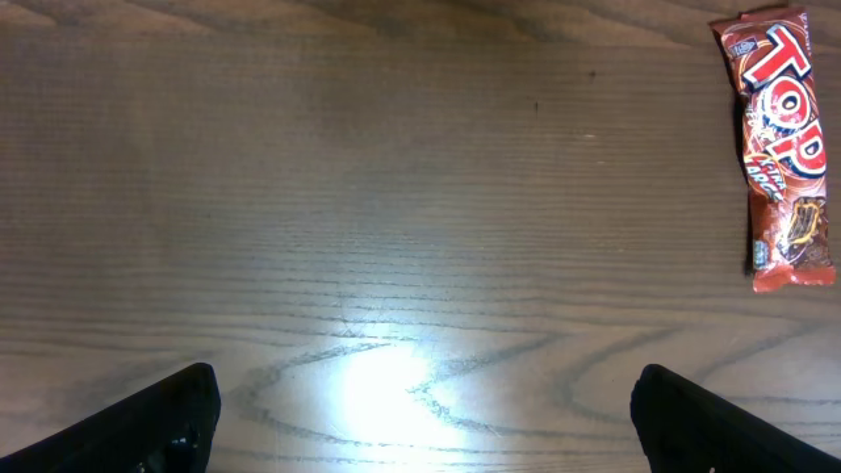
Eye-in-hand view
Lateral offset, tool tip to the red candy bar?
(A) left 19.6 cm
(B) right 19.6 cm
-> B
